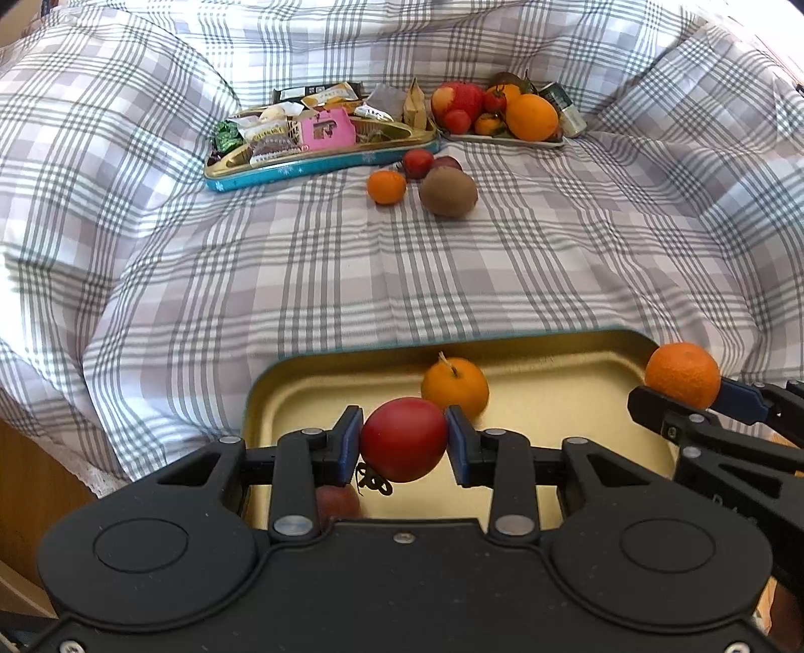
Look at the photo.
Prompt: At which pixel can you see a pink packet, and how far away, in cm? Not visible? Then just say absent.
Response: column 325, row 129, 41.3 centimetres

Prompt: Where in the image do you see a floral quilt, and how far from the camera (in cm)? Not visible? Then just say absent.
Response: absent

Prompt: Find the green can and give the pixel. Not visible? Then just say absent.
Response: column 566, row 108

